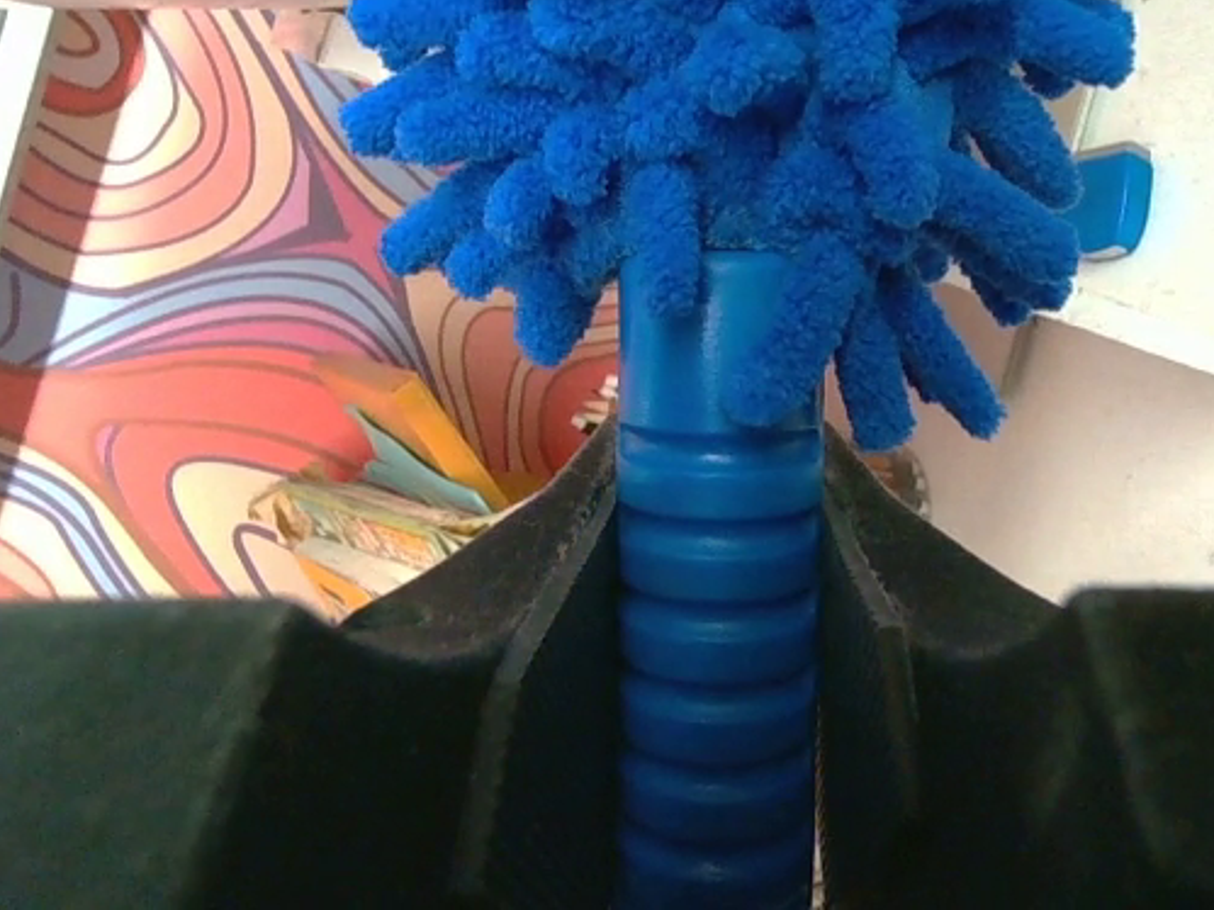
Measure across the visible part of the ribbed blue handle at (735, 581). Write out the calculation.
Real span ≈ 2.1 cm
Opposite edges: (623, 581), (815, 582)
Span in pixels = √((815 - 623)² + (582 - 581)²) = 192 px
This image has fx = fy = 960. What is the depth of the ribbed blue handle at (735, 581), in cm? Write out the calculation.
Distance from the camera = focal length · real span / span in pixels = 960 · 2.1 / 192 = 10.5 cm
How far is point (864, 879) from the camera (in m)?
0.081
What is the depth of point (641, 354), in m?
0.101
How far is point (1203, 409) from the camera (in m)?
0.396
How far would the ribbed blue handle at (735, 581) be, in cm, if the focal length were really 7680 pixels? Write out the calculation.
Distance from the camera = focal length · real span / span in pixels = 7680 · 2.1 / 192 = 84.0 cm
